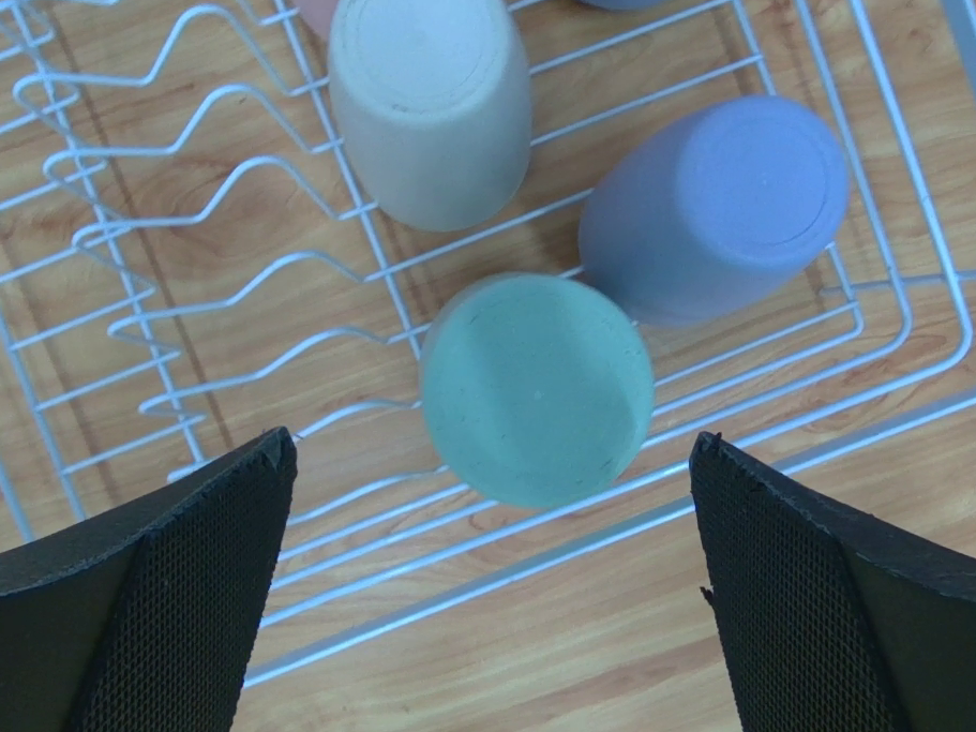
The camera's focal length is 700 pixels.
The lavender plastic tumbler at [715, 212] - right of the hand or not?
Yes
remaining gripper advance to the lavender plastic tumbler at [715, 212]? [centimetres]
Still 8.1 cm.
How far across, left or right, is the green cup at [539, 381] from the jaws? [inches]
About 0.5 in to the right.
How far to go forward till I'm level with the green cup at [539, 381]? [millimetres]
Still 28 mm.
